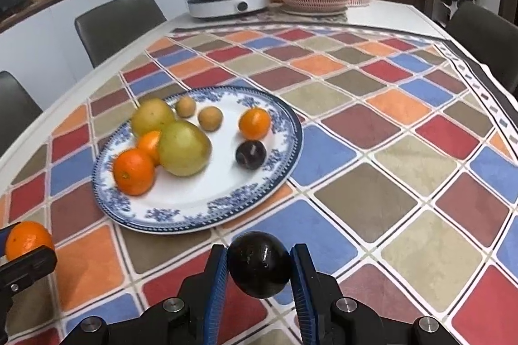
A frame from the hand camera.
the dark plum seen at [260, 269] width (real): 2.6 cm.
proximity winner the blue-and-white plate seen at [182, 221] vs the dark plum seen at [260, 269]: The dark plum.
